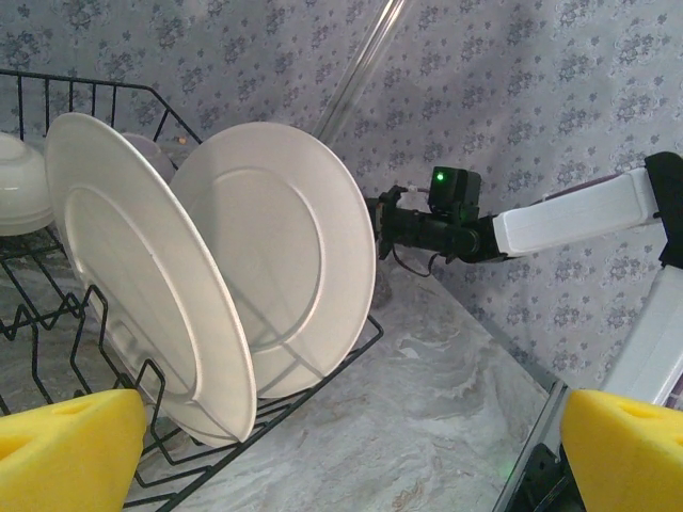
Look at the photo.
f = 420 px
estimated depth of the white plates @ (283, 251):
36 cm.
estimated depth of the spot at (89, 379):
37 cm.
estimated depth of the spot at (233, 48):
69 cm.
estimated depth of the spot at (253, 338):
37 cm.
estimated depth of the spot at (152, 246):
23 cm.
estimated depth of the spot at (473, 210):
62 cm.
